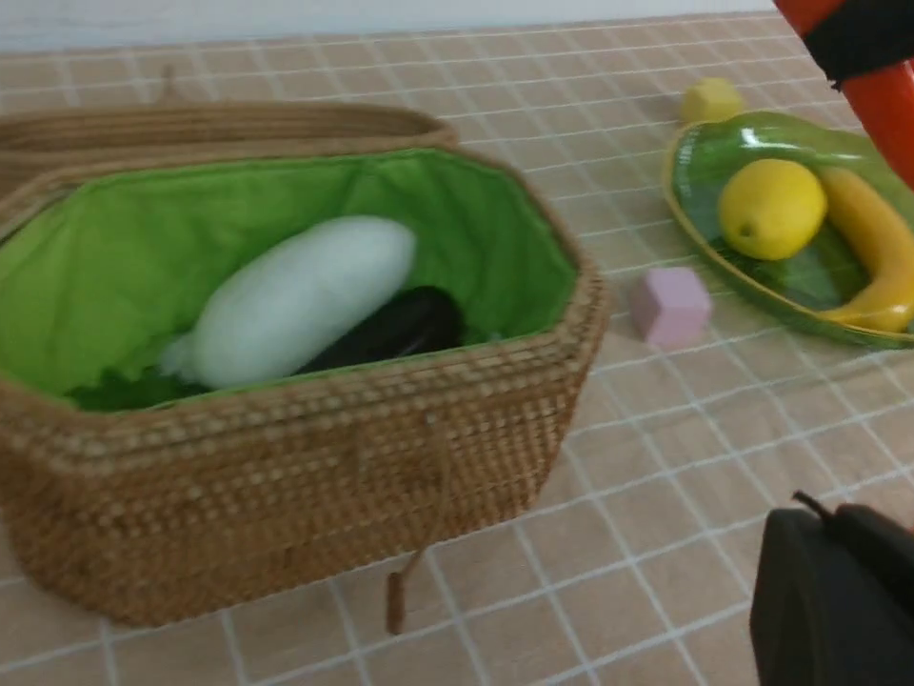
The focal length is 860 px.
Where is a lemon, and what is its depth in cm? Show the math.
Position in the image: (774, 201)
Edge pixels: (733, 247), (809, 170)
Size in pixels = √((809 − 733)² + (247 − 170)²) = 108 px
Physical size ≈ 7.4 cm
Depth = focal length × physical size / size in pixels = 860 × 7.4 / 108 = 58.9 cm
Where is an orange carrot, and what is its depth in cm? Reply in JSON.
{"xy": [888, 93], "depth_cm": 33.4}
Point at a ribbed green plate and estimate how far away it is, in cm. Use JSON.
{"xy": [804, 284], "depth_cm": 63.1}
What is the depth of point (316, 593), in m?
0.40
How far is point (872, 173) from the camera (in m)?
0.69
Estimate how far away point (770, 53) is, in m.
0.90
